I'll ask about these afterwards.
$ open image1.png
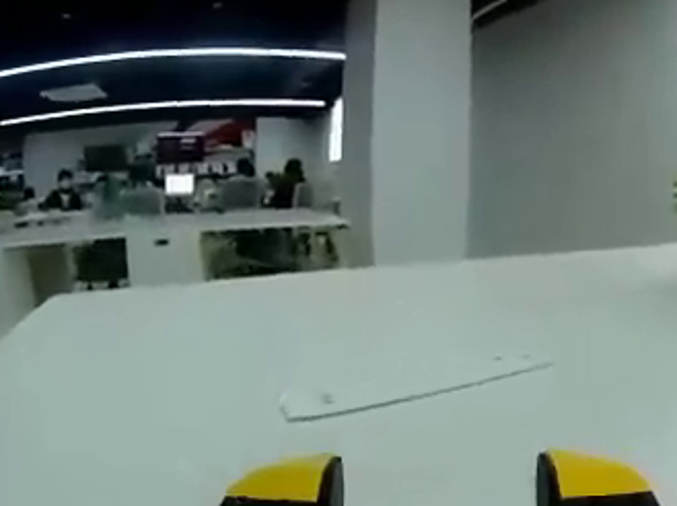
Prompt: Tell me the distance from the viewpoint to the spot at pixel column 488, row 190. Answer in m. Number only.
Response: 3.72

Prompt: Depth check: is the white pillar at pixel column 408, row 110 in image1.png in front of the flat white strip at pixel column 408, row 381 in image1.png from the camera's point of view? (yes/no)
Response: No.

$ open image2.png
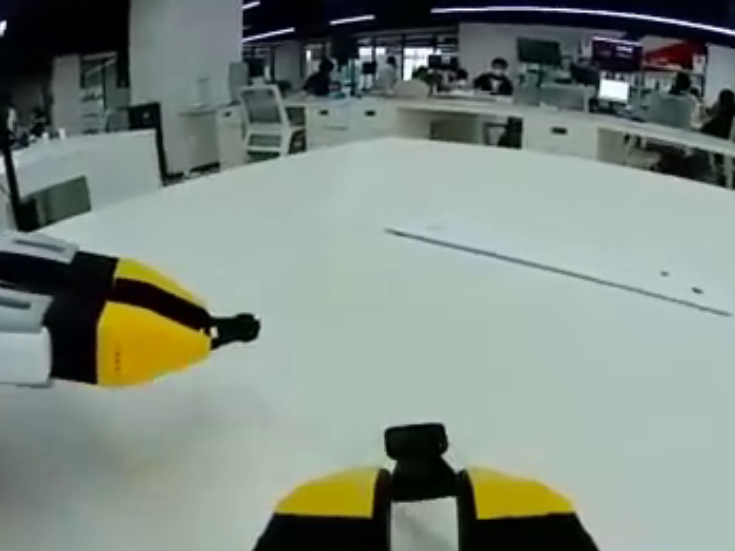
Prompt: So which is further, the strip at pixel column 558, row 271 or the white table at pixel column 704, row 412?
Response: strip

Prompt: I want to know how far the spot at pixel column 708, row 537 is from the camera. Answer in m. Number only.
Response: 0.10

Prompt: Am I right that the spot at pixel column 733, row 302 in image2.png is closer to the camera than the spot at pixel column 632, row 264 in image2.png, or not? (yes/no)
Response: Yes.

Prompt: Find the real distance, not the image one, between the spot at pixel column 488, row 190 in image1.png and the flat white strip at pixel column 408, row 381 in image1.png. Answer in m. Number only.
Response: 3.60

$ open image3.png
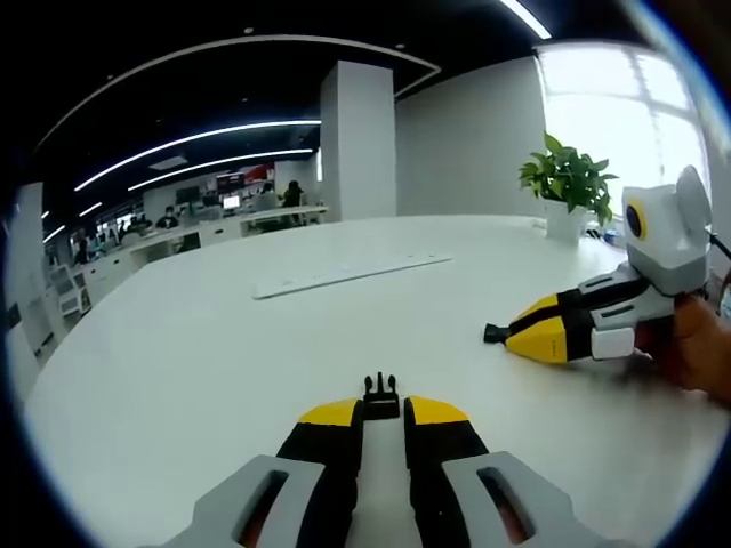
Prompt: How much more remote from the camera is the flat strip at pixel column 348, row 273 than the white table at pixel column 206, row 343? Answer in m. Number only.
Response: 0.15

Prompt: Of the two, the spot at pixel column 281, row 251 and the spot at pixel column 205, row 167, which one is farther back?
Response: spot at pixel column 205, row 167

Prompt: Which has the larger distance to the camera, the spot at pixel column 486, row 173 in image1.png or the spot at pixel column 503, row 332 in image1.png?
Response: spot at pixel column 486, row 173 in image1.png

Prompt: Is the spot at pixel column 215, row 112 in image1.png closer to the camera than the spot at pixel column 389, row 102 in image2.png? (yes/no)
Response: No.

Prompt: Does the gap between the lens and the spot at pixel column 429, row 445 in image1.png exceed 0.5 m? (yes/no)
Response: No.

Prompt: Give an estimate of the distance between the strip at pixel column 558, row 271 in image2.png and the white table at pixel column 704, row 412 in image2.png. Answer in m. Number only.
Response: 0.16

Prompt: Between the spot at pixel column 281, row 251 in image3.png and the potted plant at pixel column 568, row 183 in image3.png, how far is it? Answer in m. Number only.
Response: 0.83

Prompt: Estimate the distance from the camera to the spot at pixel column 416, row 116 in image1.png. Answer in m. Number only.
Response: 2.99

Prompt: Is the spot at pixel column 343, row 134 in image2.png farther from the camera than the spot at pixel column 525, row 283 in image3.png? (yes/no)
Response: Yes.

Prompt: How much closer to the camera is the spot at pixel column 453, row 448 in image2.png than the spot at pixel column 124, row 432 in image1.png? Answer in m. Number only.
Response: 0.16

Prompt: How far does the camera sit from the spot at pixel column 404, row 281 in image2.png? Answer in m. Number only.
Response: 0.30

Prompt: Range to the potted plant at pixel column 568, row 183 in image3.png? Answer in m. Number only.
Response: 0.52

